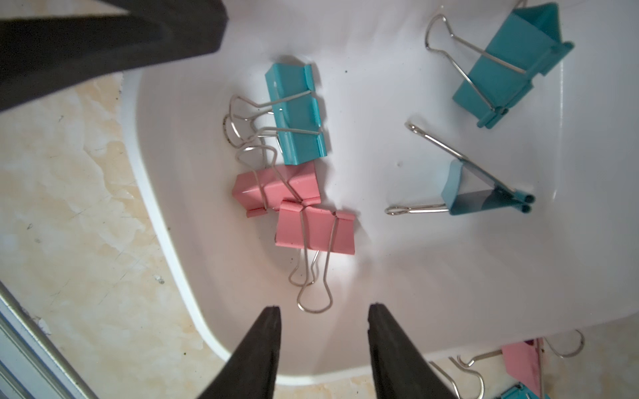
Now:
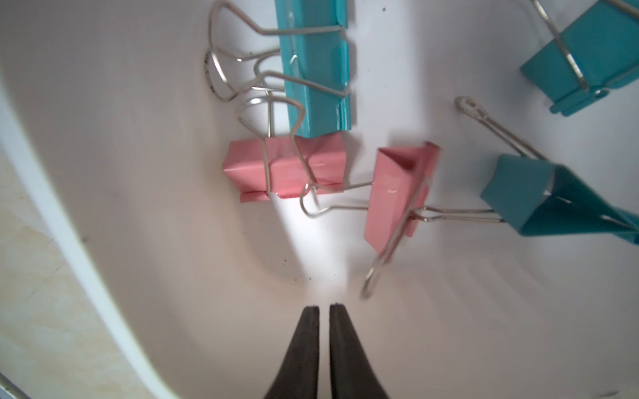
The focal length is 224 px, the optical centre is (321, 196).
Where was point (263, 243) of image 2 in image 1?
[271, 247]
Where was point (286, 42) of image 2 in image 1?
[275, 105]
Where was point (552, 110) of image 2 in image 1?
[478, 125]
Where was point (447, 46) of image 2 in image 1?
[392, 89]
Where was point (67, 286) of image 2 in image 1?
[128, 291]
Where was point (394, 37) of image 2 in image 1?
[352, 89]
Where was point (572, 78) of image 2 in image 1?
[482, 103]
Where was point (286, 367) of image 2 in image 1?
on the gripper
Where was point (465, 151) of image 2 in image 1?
[421, 162]
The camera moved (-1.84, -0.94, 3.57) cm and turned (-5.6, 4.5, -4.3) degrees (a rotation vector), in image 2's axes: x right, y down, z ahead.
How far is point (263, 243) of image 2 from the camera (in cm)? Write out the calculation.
Match in image 1: (271, 247)
Lens distortion: small
Corrected for the turn = (271, 247) rotated by (5.6, -4.5, 4.3) degrees = (250, 221)
Parallax in y = 221 - 243 = -22 px
Pixels from centre = 221 - 196 = 25 px
Depth = (focal length * move down - pixels from centre * move ahead) / parallax = (224 * (-0.94) - 25 * 3.57) / (-22) = (-210.56 - 89.25) / (-22) = -299.81 / (-22) = 13.6 cm
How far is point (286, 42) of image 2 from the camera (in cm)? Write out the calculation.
Match in image 1: (275, 105)
Lens distortion: small, but non-square pixels can throw off triangulation
Depth ≈ 8.0 cm
